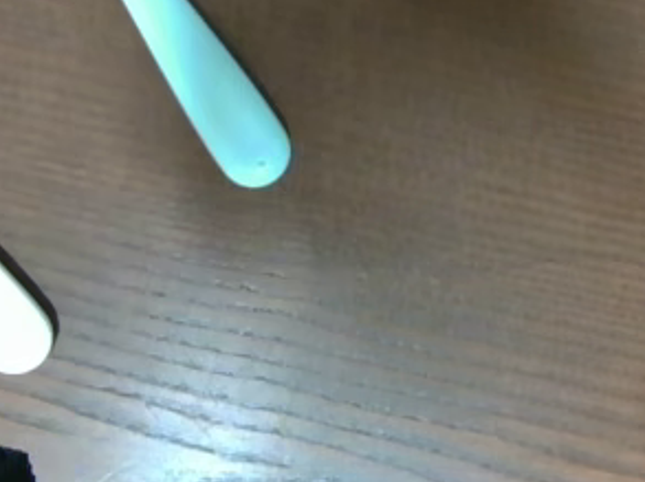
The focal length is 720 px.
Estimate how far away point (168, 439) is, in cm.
22.3
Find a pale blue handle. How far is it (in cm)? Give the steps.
Position in the image: (232, 115)
Endpoints: (152, 50), (202, 17)
Apparent size = √((202 − 152)² + (50 − 17)²) = 60 px
Actual size ≈ 1.8 cm
Distance = focal length × actual size ÷ apparent size = 720 × 1.8 ÷ 60 = 21.6 cm
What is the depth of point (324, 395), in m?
0.226
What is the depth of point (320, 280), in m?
0.224
